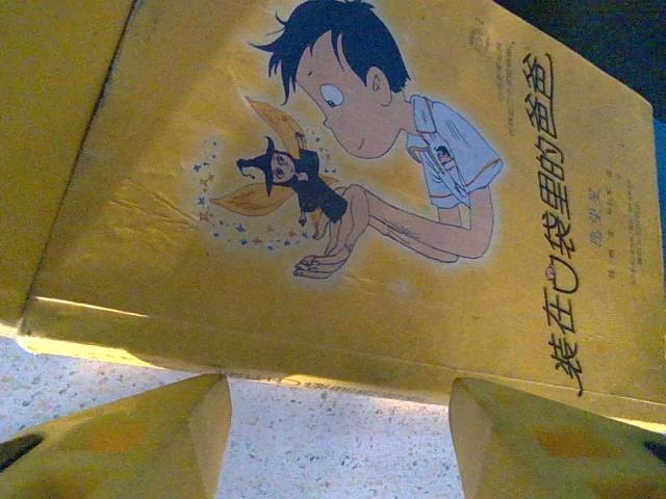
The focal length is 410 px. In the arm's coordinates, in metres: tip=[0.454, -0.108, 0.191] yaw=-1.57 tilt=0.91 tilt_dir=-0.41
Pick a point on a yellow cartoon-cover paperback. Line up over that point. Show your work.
Yellow cartoon-cover paperback: at (387, 197)
Going straight down, the gripper lands at: (328, 397)
Offset right in the image ~ 0.015 m
Offset up in the image ~ 0.055 m
Image right, in the arm's axes = (cos(yaw), sin(yaw)) = (cos(-1.57), sin(-1.57)) = (0.001, -1.000)
Image up, in the arm's axes = (-sin(yaw), cos(yaw)) = (1.000, 0.001)
Move = offset right * image right + offset up * image up = 0.015 * (0.001, -1.000) + 0.055 * (1.000, 0.001) = (0.055, -0.015) m
Target = tip + move = (0.454, -0.108) + (0.055, -0.015) = (0.509, -0.123) m
Length of the move = sqrt(0.055**2 + (-0.015)**2) = 0.057 m
Lined up to begin with (within 0.02 m)? 0.057 >= 0.02, so no
